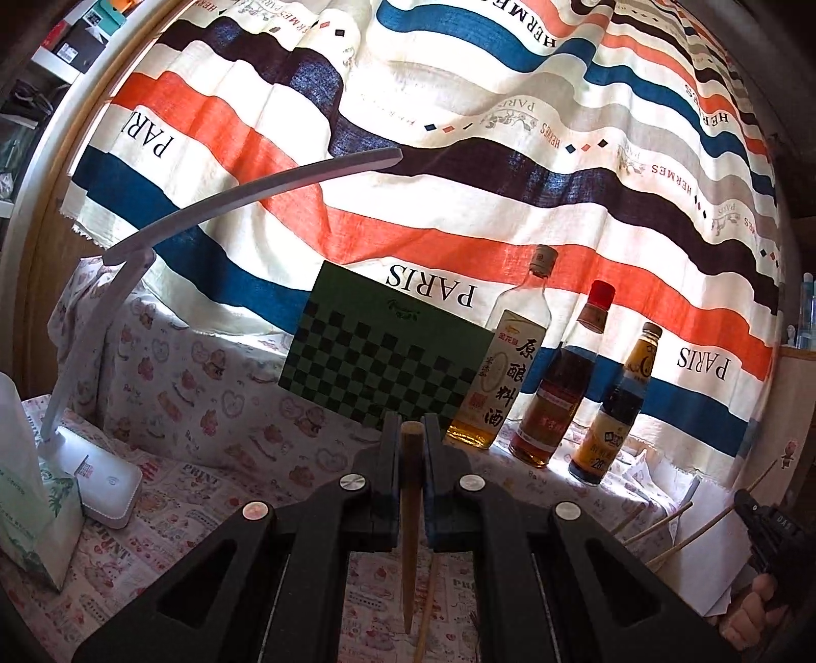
### I need the width of the green checkered board near (377, 367). Round it.
17 cm or so.

### What is the true 3D distance from the wooden chopstick near (409, 520) to the green checkered board near (377, 367)? Round it.
Somewhere around 19 cm.

